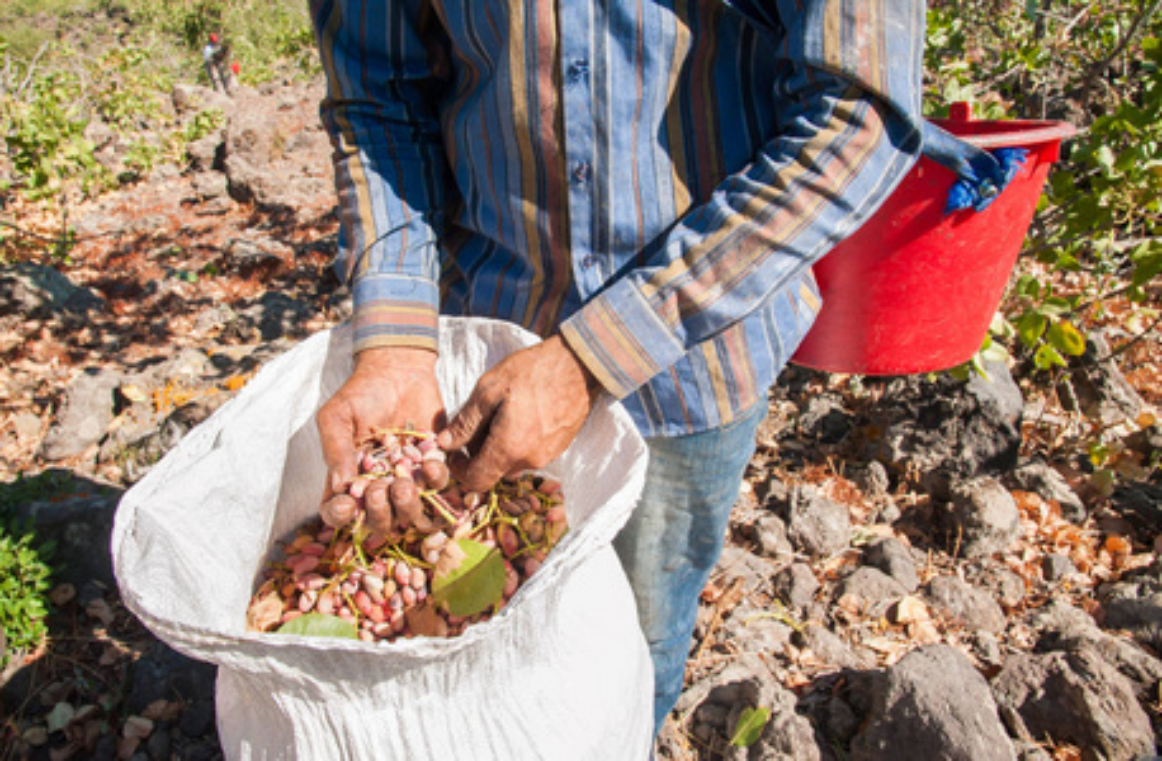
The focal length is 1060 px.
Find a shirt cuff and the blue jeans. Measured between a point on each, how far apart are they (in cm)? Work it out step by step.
Shirt cuff: at (622, 338), depth ≈ 94.1 cm
Blue jeans: at (681, 539), depth ≈ 119.8 cm
Difference across the image ≈ 23.0 cm
Depth difference = 119.8 − 94.1 = 25.7 cm
Straight-line distance = √(difference across the image² + depth difference²) = √(23.0² + 25.7²) = 34.5 cm
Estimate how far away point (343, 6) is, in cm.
103.9
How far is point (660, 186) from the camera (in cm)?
99.2
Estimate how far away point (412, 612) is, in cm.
95.2
